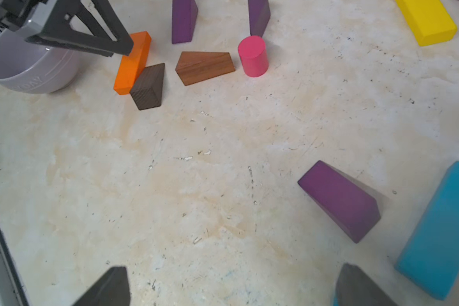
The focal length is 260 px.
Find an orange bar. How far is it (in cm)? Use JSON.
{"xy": [127, 71], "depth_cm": 33.5}
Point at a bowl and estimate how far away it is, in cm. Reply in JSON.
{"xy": [54, 63], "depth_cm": 31.6}
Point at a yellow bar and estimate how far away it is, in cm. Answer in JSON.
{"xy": [431, 22], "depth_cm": 25.4}
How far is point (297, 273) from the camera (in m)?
0.204
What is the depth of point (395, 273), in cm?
18.9
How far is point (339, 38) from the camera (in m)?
0.290
